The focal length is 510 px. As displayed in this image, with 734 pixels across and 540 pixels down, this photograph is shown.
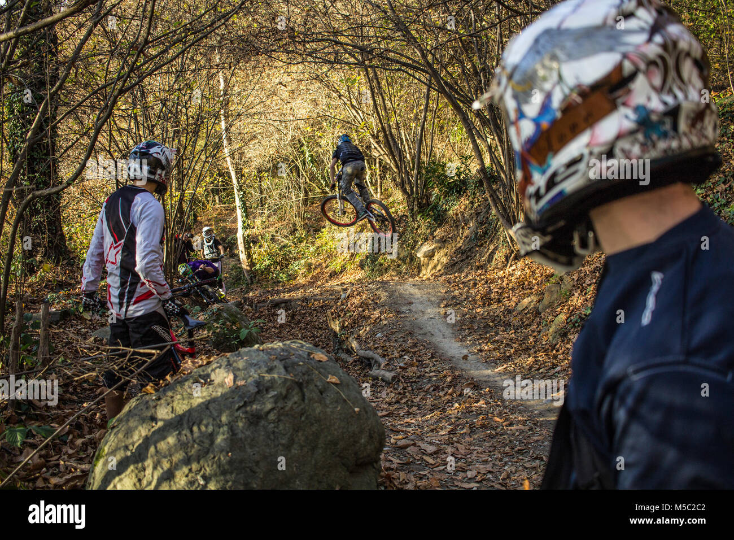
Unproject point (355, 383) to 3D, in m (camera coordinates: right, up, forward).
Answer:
(-0.08, -0.82, 3.65)

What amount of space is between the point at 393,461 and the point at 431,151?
1504 cm

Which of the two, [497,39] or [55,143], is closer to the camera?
[55,143]

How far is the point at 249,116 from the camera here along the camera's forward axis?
15258 mm

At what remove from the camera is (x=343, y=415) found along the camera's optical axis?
3.27m

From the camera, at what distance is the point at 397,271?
18359 millimetres

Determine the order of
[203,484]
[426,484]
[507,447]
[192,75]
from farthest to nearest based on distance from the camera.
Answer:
[192,75] > [507,447] > [426,484] > [203,484]

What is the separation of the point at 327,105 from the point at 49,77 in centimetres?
1418

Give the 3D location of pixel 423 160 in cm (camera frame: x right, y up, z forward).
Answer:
(206, 402, 1861)

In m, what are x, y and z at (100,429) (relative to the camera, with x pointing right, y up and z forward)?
(-2.45, -1.46, 4.68)

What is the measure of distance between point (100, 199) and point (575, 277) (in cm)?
1097

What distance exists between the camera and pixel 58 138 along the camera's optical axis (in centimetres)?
1008

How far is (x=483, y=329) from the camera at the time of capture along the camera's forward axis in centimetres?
1052

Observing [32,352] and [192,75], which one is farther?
[192,75]

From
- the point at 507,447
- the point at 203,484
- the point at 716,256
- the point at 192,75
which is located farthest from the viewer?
the point at 192,75

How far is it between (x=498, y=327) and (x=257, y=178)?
1908 centimetres

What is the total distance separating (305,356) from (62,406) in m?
3.20

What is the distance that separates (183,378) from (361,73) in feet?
49.1

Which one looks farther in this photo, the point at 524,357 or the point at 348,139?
the point at 348,139

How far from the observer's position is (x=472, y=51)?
40.8 feet

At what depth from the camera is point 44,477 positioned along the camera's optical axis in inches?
142

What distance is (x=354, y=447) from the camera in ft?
10.8
